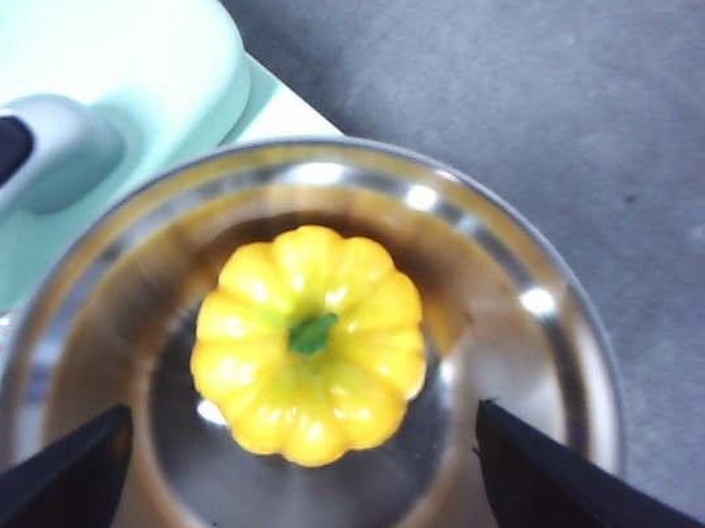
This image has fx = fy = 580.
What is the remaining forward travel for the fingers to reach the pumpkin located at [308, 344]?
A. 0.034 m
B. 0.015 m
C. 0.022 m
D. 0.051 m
D.

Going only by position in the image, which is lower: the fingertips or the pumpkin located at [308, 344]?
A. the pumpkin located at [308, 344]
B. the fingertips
B.

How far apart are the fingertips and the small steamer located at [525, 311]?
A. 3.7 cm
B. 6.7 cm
B.

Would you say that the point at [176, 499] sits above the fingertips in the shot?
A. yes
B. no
B.

